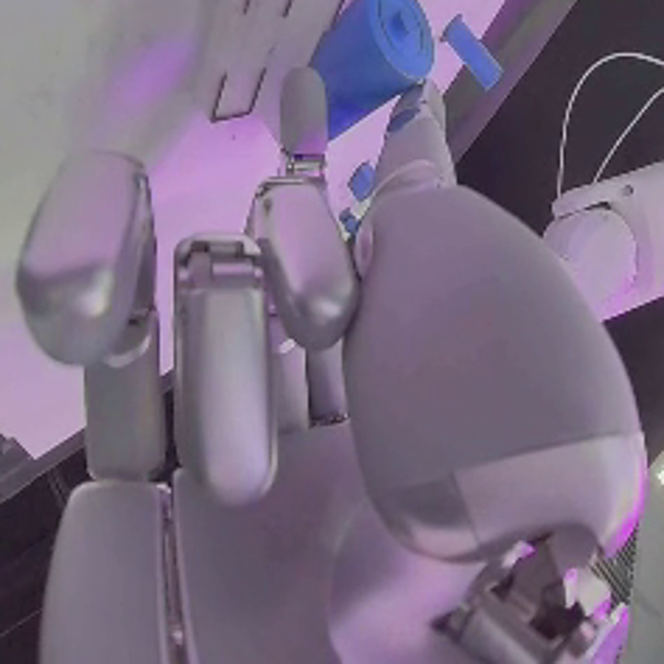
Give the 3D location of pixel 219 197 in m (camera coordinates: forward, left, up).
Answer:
(0.187, 0.059, 0.054)

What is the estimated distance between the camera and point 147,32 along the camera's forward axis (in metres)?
0.087

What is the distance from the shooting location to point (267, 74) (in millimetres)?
121

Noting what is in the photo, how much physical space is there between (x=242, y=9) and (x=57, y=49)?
5.4cm

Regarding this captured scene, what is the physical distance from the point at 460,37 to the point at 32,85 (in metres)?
0.224

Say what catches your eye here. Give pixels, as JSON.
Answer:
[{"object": "smooth blue cylinder", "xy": [371, 49]}]

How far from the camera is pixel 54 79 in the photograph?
0.078 metres

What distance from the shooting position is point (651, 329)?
80.7cm

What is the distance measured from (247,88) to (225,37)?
0.89 inches

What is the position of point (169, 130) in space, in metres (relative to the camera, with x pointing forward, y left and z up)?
(0.126, 0.062, 0.057)

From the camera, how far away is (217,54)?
0.339ft

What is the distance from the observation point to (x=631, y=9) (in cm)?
46.0

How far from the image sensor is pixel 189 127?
0.432ft

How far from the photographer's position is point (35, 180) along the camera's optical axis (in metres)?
0.097
